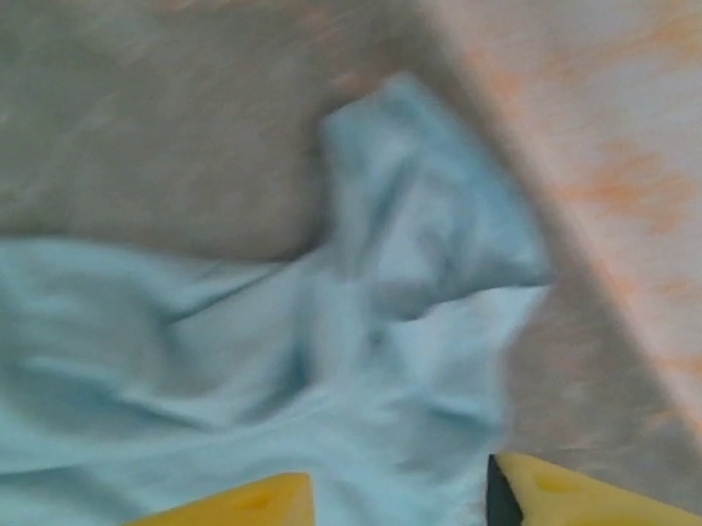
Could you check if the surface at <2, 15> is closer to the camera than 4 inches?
no
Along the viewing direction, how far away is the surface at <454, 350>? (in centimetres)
26.8 centimetres
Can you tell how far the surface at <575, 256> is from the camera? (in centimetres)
30.4 centimetres
